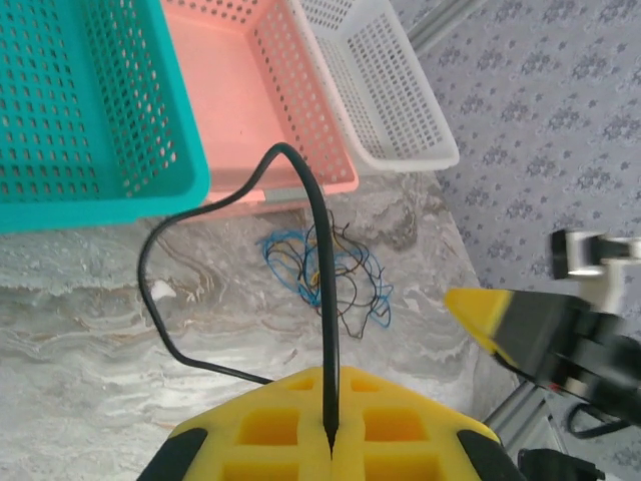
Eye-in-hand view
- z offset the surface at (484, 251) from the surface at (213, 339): 43.5 centimetres
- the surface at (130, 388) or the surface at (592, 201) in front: the surface at (130, 388)
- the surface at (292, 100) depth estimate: 50.5 centimetres
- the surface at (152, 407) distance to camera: 31.3 centimetres
